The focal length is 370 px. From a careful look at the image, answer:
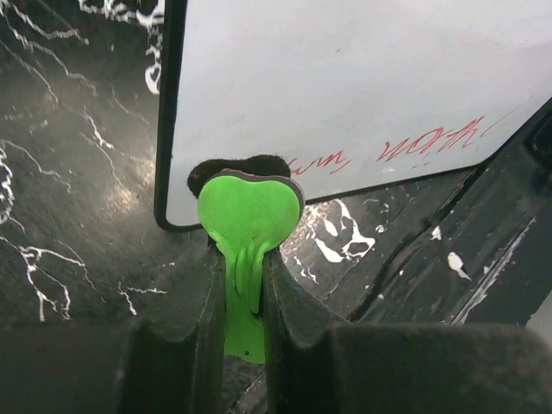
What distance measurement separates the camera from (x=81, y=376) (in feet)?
0.097

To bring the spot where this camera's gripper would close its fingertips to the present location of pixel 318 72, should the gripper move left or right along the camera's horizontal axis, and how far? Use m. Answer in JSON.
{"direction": "right", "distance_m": 0.032}

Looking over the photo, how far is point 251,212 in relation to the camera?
12.2cm

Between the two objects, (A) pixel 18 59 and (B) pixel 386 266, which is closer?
(A) pixel 18 59

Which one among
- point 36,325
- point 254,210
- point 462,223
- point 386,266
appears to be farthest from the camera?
point 462,223

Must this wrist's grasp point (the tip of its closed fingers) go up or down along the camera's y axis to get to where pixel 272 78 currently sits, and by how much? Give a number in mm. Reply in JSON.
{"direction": "up", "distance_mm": 74}

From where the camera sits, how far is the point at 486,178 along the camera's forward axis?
0.343 m

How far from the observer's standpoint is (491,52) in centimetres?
21.1

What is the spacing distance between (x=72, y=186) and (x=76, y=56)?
0.305 ft

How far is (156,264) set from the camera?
25.5 cm

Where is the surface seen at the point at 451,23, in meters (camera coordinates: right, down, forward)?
(0.082, -0.086, 0.181)

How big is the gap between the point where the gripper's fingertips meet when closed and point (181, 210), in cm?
8.2

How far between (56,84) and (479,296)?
1.214ft

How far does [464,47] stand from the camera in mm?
198

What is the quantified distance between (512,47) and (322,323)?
0.710 ft

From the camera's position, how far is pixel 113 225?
0.249 m

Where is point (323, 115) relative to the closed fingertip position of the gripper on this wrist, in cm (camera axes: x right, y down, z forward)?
(3.7, -6.7, 4.9)

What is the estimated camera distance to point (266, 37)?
14.2cm

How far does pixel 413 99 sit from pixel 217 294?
176 mm

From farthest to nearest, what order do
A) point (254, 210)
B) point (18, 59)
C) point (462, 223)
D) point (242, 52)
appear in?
point (462, 223) > point (18, 59) > point (242, 52) > point (254, 210)

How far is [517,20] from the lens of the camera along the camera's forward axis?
0.198 meters

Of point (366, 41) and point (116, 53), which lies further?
point (116, 53)

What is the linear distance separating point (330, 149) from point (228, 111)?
8.3cm

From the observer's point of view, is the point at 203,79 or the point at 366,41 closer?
the point at 203,79

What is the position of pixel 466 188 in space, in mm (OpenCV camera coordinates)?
(166, -16, 338)

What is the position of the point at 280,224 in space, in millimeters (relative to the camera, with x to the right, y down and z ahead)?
(1, 6, 124)

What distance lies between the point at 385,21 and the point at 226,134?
8.5 centimetres
